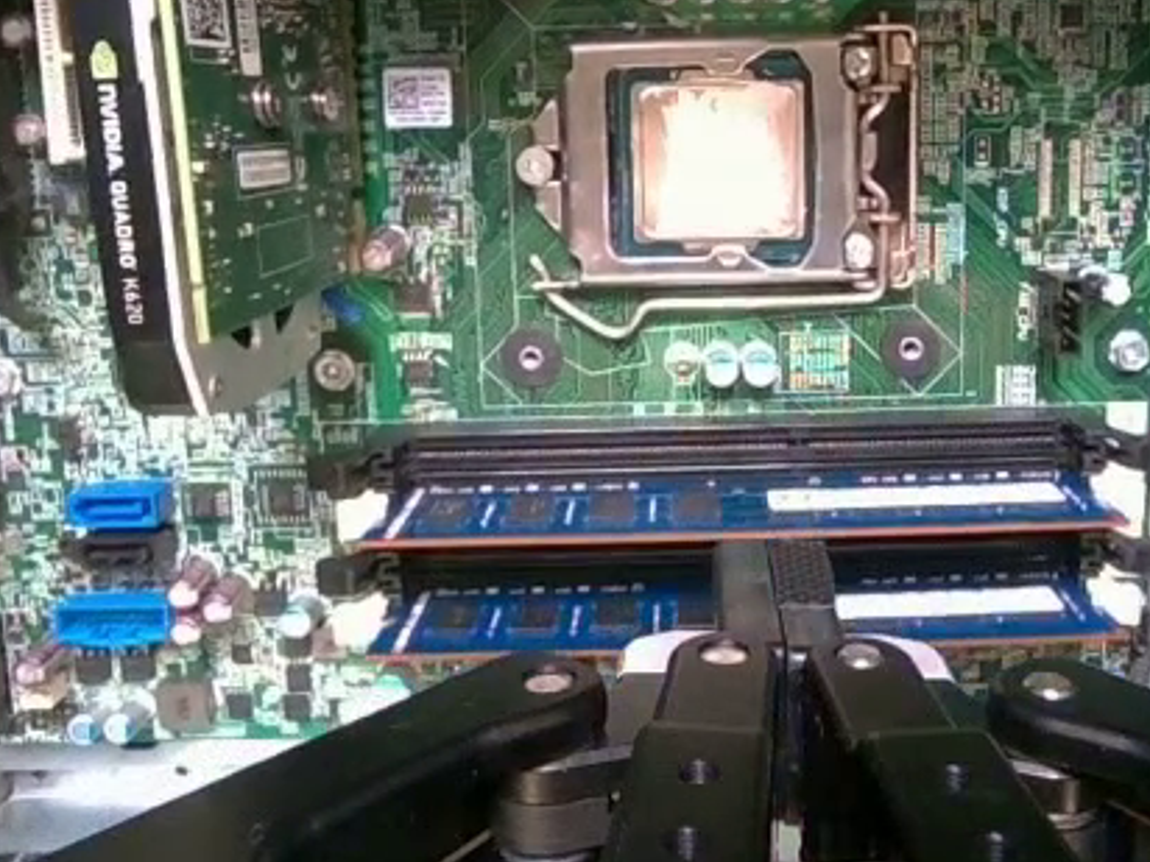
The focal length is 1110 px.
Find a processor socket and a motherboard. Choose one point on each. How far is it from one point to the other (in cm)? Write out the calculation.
Processor socket: at (688, 160), depth ≈ 20.7 cm
Motherboard: at (484, 46), depth ≈ 21.0 cm
Offset in the image plane ≈ 4.5 cm
Depth offset = 21.0 - 20.7 = 0.3 cm
Total distance = sqrt(offset in the image plane^2 + depth offset^2) = sqrt(4.5^2 + 0.3^2) = 4.5 cm
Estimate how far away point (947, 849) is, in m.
0.081
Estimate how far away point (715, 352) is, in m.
0.216
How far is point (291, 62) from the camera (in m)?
0.176
